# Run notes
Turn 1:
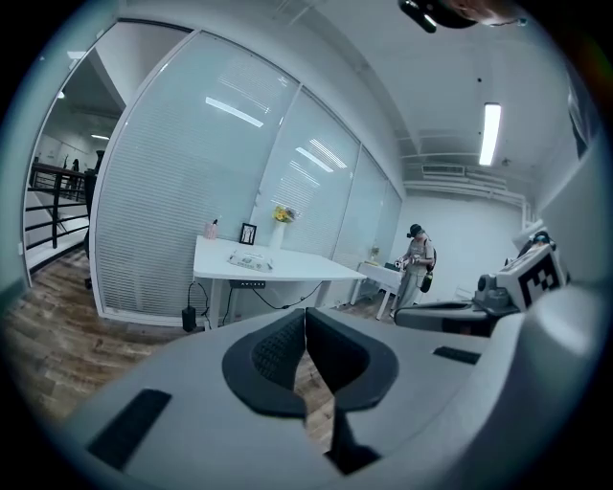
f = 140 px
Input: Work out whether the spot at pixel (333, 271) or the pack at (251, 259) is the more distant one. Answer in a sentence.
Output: That's the spot at pixel (333, 271).
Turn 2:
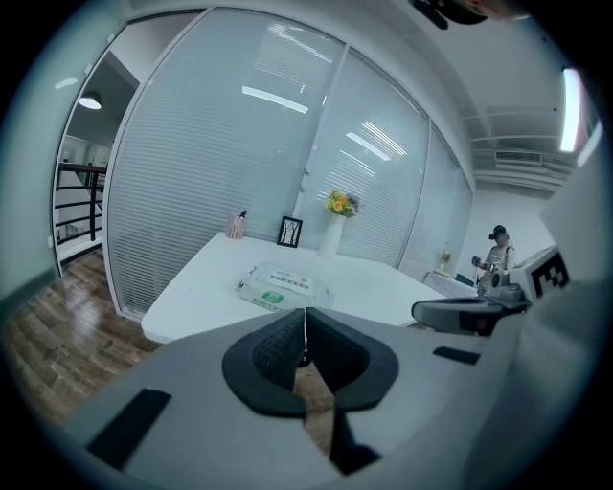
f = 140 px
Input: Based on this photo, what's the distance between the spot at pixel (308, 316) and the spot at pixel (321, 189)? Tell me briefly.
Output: Around 76.6 centimeters.
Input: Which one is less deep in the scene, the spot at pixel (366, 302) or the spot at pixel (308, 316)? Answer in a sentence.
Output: The spot at pixel (308, 316) is in front.
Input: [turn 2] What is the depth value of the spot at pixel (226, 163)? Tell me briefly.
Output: Looks like 58.9 centimeters.
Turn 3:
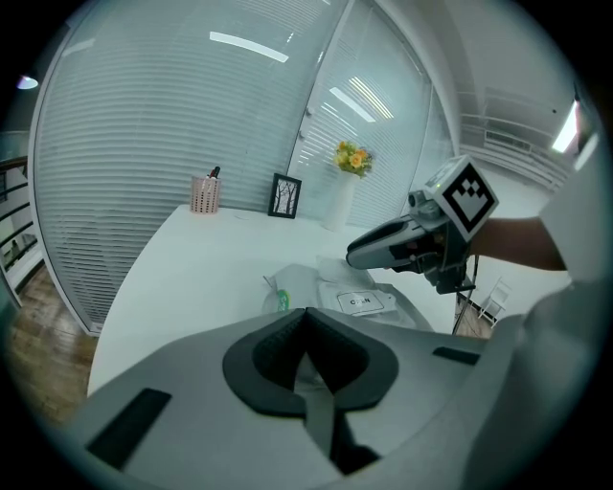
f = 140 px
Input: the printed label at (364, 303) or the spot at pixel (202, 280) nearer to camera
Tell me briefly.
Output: Closer: the printed label at (364, 303)
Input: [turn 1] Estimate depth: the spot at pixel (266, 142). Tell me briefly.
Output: About 98.2 centimeters from the camera.
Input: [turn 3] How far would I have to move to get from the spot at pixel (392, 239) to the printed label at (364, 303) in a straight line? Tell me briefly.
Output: Around 8.2 centimeters.
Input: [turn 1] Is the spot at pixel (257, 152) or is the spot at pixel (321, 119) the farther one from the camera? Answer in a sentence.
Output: The spot at pixel (321, 119) lies farther out.
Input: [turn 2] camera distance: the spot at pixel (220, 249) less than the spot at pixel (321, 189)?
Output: yes
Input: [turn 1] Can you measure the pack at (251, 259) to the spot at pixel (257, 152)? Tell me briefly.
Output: About 86.5 centimeters.
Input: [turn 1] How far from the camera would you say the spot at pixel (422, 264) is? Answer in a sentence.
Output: The depth is 190.2 centimeters.
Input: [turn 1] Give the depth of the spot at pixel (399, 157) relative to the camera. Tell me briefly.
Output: Somewhere near 264.7 centimeters.
